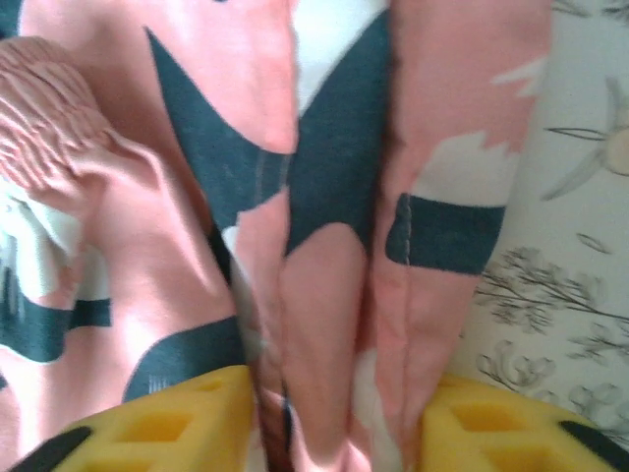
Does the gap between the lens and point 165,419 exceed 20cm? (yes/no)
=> No
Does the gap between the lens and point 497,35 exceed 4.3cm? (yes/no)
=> Yes
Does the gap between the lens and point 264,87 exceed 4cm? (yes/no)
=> Yes
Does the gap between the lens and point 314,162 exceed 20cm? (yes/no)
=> No
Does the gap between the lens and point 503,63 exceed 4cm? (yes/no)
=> Yes
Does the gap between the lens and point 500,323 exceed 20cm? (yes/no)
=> No
